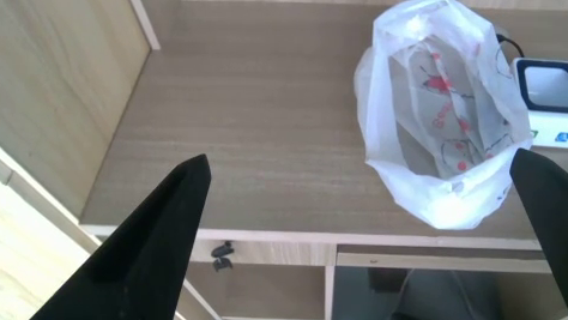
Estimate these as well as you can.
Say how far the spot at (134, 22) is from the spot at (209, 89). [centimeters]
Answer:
approximately 15.0 centimeters
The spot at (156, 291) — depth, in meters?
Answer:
approximately 0.096 meters
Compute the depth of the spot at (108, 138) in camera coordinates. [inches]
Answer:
approximately 22.3 inches
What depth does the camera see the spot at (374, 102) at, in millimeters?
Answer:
approximately 483 millimeters
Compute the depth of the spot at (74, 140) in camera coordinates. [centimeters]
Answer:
approximately 49.6 centimeters
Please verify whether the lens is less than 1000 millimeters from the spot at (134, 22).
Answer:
yes
